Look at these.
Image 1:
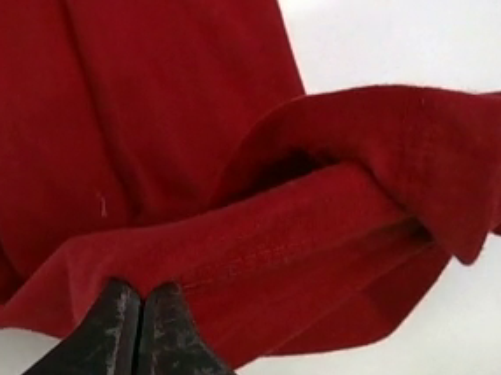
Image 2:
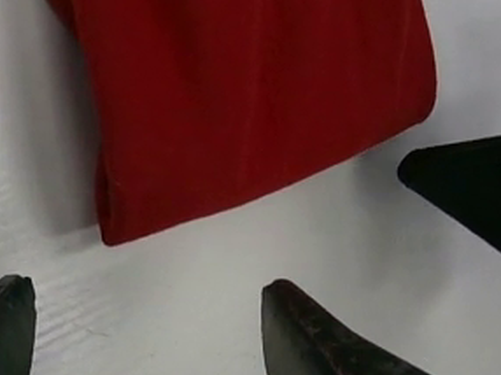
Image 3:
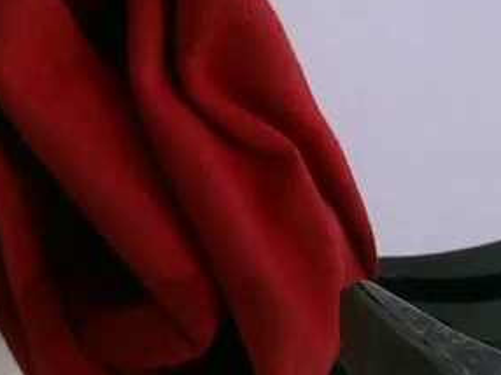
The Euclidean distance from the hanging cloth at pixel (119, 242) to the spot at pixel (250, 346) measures 4.0 cm.
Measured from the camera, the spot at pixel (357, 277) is 22.0 cm away.
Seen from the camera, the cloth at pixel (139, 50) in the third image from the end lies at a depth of 30.4 cm.
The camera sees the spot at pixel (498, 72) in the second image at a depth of 41.9 cm.
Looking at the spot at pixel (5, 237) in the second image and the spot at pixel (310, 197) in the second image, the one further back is the spot at pixel (310, 197) in the second image.
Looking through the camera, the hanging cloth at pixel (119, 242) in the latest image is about 14.4 cm away.
